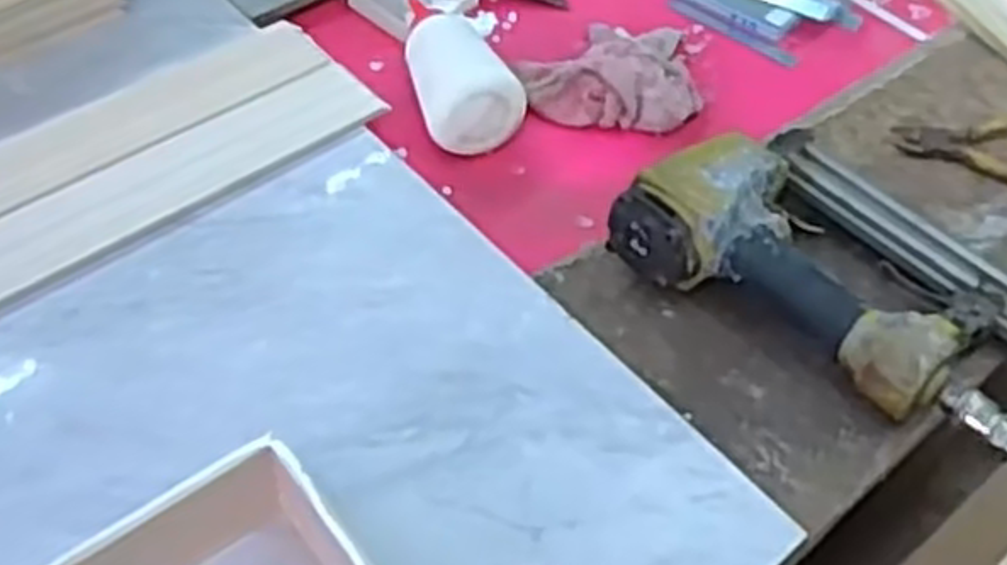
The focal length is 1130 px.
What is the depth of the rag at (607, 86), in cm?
79.4
